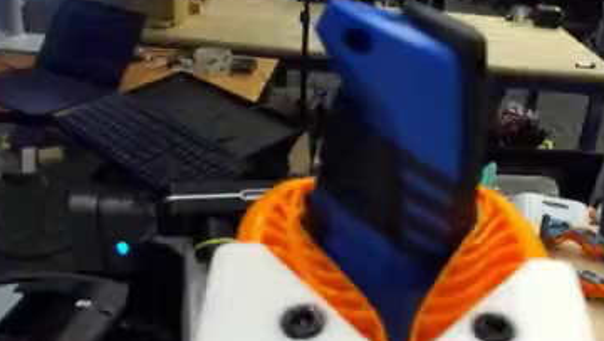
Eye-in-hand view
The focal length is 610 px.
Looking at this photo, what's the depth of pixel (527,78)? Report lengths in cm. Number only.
185.8

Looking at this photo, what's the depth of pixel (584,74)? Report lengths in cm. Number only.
183.2

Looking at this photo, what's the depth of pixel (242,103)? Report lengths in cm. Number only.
134.0

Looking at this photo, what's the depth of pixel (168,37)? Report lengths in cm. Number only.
207.8

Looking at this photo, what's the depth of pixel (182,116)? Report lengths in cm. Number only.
125.0

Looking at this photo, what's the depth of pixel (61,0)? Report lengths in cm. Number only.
200.1

